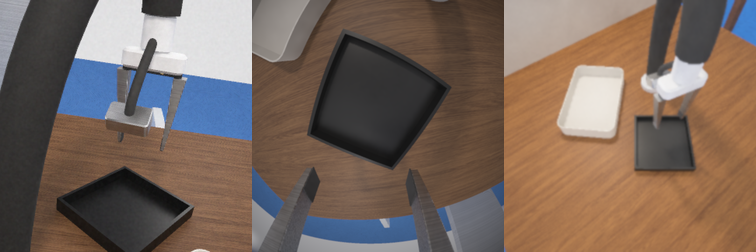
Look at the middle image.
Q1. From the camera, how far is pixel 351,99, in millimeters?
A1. approximately 201 mm

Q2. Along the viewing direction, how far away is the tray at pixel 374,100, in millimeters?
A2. approximately 203 mm

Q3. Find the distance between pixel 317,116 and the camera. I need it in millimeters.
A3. approximately 209 mm

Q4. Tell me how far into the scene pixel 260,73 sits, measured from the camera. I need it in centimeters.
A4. approximately 17.1 cm

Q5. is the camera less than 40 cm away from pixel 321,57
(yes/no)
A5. yes

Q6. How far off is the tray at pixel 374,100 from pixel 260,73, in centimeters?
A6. approximately 24.3 cm

